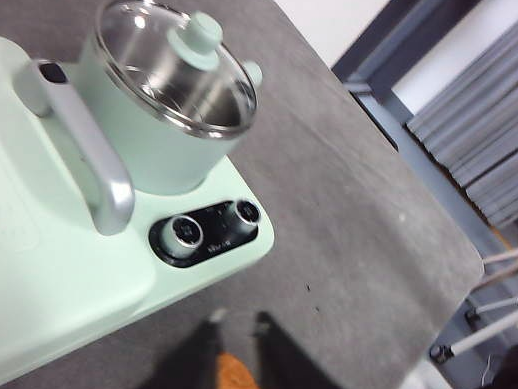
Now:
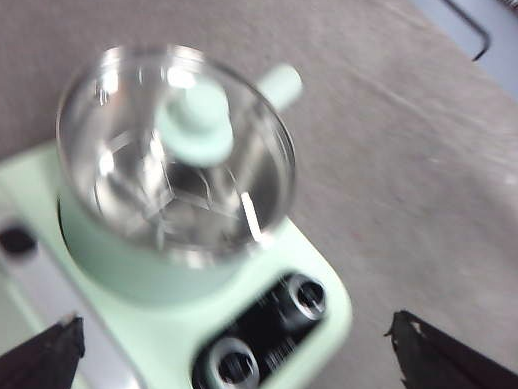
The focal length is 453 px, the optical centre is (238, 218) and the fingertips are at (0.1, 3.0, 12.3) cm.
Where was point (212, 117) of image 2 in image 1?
[210, 37]
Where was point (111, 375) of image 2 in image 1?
[112, 170]
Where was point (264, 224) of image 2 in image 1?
[227, 125]
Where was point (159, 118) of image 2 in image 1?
[170, 36]
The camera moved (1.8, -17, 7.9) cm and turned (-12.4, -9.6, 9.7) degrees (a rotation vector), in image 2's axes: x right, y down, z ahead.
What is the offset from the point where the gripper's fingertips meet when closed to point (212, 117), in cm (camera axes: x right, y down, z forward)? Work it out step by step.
Same point in image 1: (210, 37)
Lens distortion: small
With the camera's turn undone = (210, 37) rotated by (12.4, 9.6, -9.7) degrees = (244, -87)
Disparity in y = -87 - 117 = -204 px
Pixels from centre = -87 - 218 = -305 px
Depth = (focal length * move down - pixels from centre * move ahead) / disparity = (453 * (-17) - (-305) * 7.9) / (-204) = (-7701 - (-2409.5)) / (-204) = -5291.5 / (-204) = 25.9 cm
Right of the camera = (x - centre x) * depth / focal length = (212 - 238) * 25.9 / 453 = -1.5 cm
Down from the camera = (y - centre y) * depth / focal length = (117 - 218) * 25.9 / 453 = -5.8 cm
Offset = (right, down, depth) - fingertips = (-1.5, -5.8, 25.9) - (0.1, 3.0, 12.3) = (-1.6, -8.8, 13.6) cm
Between the fingers? no
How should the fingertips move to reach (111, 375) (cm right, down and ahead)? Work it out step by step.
Same point in image 1: (112, 170)
Lens distortion: small
With the camera's turn undone = (112, 170) rotated by (12.4, 9.6, -9.7) degrees = (173, 87)
Disparity in y = 87 - 375 = -288 px
Pixels from centre = 87 - 218 = -131 px
Depth = (focal length * move down - pixels from centre * move ahead) / disparity = (453 * (-17) - (-131) * 7.9) / (-288) = (-7701 - (-1034.9)) / (-288) = -6666.1 / (-288) = 23.1 cm
Right of the camera = (x - centre x) * depth / focal length = (111 - 238) * 23.1 / 453 = -6.5 cm
Down from the camera = (y - centre y) * depth / focal length = (375 - 218) * 23.1 / 453 = 8.0 cm
Offset = (right, down, depth) - fingertips = (-6.5, 8.0, 23.1) - (0.1, 3.0, 12.3) = (-6.6, 5.0, 10.8) cm
Between the fingers? no
